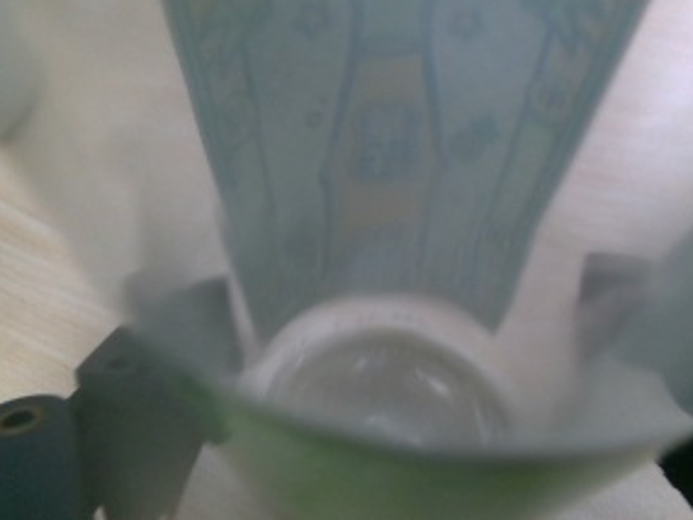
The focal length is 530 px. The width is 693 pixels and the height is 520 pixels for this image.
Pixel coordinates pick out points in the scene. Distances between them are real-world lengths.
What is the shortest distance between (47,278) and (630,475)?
150 mm

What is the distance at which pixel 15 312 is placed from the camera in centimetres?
14.3

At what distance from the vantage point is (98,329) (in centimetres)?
14.0

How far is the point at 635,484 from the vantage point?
9.4cm

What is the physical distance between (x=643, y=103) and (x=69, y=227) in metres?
0.21

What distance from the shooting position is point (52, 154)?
0.600ft

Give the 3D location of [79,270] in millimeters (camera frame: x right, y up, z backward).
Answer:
(-75, -3, -150)

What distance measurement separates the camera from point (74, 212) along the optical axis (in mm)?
171

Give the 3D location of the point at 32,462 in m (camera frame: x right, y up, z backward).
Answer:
(-0.032, -0.021, -0.054)

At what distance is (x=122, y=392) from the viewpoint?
0.07 m

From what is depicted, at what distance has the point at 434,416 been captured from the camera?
10.7 centimetres

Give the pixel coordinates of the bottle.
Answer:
(397, 130)

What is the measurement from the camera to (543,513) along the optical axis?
88mm
